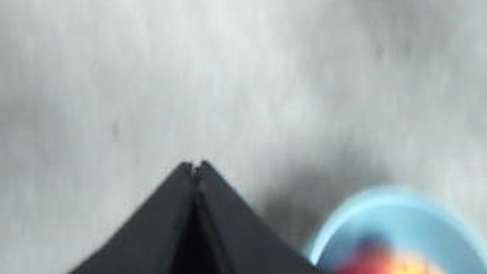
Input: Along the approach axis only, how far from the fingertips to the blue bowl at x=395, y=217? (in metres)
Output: roughly 0.205 metres
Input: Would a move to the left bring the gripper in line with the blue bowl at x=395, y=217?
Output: no
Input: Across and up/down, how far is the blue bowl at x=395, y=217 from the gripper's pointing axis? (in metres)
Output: 0.110 metres right; 0.143 metres down
